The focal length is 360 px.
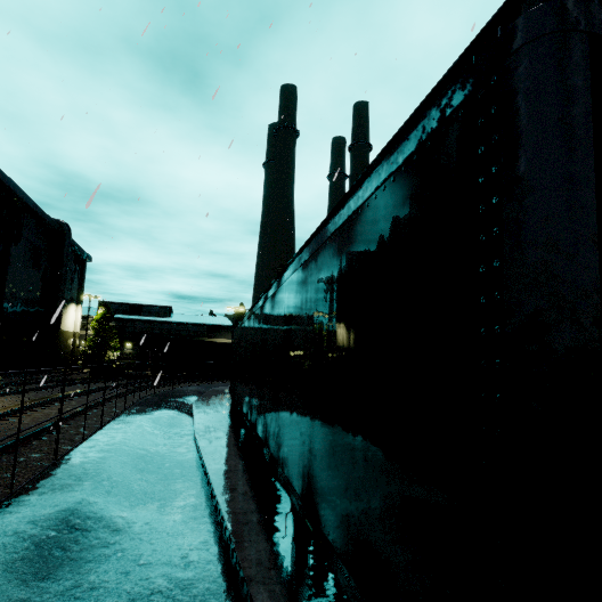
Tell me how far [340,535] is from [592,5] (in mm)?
2971

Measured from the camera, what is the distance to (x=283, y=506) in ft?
19.1

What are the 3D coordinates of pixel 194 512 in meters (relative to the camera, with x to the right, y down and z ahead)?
(-1.98, 3.92, 6.43)

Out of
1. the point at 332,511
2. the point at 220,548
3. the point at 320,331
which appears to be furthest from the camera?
the point at 220,548

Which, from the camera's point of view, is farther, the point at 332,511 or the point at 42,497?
the point at 42,497

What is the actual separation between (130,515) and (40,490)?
1756 mm

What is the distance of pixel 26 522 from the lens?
198 inches

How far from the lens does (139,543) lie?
17.1 ft

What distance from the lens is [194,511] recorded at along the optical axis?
648cm

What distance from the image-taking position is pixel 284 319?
5069mm

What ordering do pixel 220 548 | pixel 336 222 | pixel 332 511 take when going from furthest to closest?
pixel 220 548 > pixel 336 222 > pixel 332 511

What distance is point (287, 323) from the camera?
15.8ft

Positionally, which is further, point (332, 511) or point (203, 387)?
point (203, 387)

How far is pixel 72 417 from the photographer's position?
39.0ft

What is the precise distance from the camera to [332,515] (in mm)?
2675

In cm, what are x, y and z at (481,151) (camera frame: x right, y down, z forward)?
(71, -58, 151)

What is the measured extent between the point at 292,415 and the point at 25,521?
4561 mm

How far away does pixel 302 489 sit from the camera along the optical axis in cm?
349

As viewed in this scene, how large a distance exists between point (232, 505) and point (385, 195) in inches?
217

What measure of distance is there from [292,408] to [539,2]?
147 inches

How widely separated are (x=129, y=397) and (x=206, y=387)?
11.7 metres

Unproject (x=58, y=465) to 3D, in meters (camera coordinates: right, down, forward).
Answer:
(-5.36, 3.65, 7.61)

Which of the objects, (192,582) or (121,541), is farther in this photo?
(121,541)
